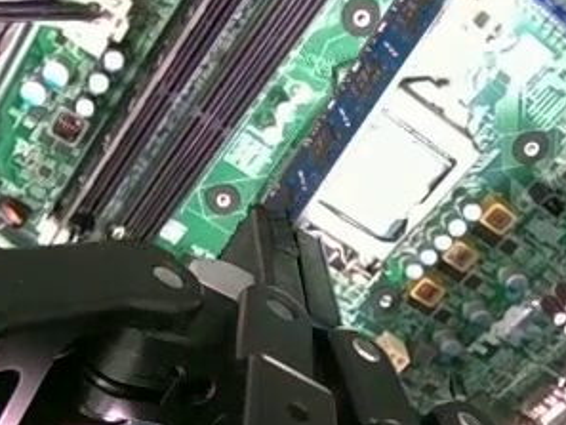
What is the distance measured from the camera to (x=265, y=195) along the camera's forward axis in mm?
267

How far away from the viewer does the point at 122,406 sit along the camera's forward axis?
11.0cm

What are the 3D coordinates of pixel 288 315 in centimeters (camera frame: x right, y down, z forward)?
(0.1, 1.7, 12.6)

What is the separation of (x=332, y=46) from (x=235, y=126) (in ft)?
0.130

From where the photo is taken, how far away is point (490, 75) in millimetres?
255

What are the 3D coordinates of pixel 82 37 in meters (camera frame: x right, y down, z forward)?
(-0.055, -0.048, 0.212)

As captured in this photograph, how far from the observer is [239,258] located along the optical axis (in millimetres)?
159

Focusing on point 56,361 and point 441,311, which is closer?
point 56,361

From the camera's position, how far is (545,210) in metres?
0.279

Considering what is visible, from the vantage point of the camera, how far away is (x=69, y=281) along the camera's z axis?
0.101 m

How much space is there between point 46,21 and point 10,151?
0.234 feet

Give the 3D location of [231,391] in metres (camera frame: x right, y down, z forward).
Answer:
(-0.007, 0.024, 0.098)

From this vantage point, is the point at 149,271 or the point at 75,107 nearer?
the point at 149,271

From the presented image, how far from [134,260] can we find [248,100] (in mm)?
142

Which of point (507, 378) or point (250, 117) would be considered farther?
point (507, 378)

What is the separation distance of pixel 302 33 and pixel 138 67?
5.2cm

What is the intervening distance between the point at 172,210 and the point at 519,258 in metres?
0.130

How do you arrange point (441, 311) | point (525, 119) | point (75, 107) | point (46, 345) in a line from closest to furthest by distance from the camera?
point (46, 345) < point (75, 107) < point (525, 119) < point (441, 311)

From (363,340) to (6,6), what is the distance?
0.122 metres

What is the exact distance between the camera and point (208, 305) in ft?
0.414

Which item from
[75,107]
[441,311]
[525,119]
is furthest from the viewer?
[441,311]

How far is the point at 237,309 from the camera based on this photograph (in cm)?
12.3

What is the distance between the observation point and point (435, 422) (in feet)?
0.398
